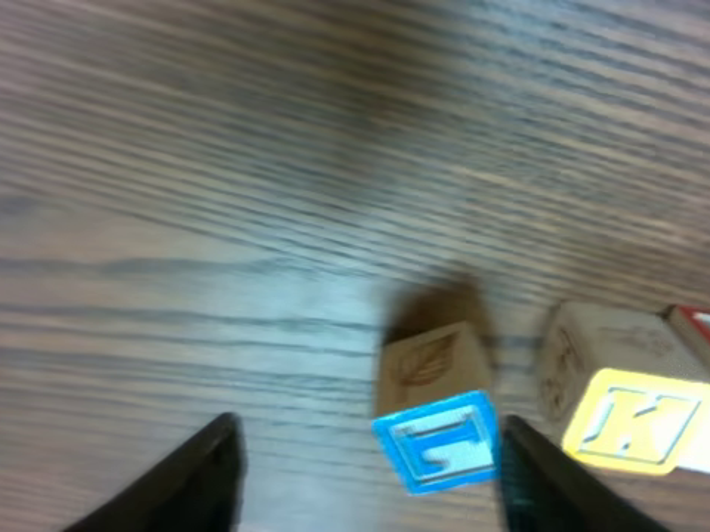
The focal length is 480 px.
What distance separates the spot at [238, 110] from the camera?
approx. 0.117 meters
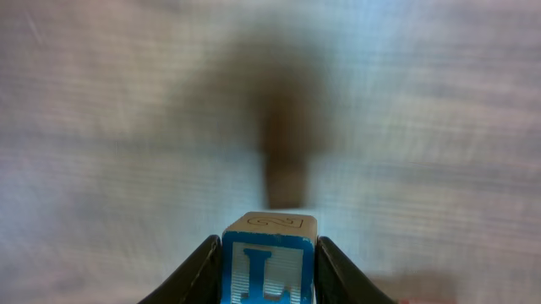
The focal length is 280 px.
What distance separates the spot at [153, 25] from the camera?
approx. 0.121 meters
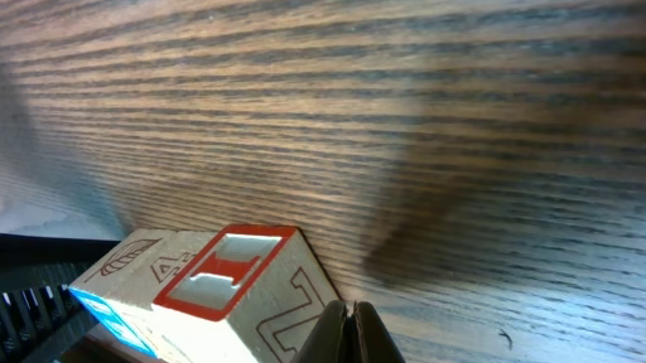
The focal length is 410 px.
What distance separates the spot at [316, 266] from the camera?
approx. 0.108 meters
